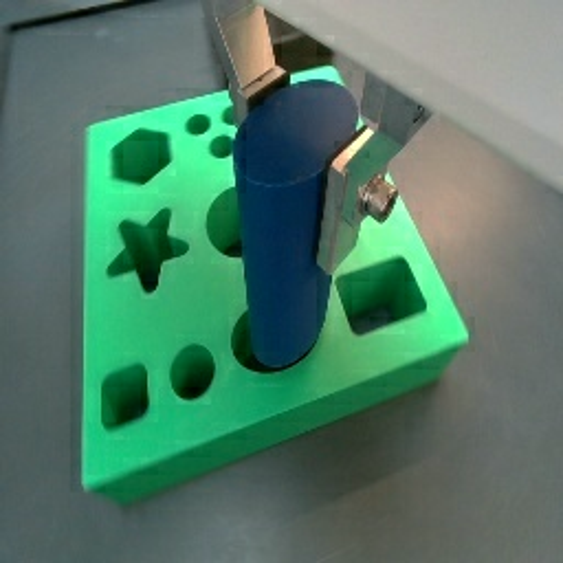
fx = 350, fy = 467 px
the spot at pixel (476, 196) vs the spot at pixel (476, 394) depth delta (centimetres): 7.9
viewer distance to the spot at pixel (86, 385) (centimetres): 20.0
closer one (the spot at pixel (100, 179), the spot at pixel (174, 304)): spot at pixel (174, 304)
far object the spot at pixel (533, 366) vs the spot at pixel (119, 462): spot at pixel (533, 366)
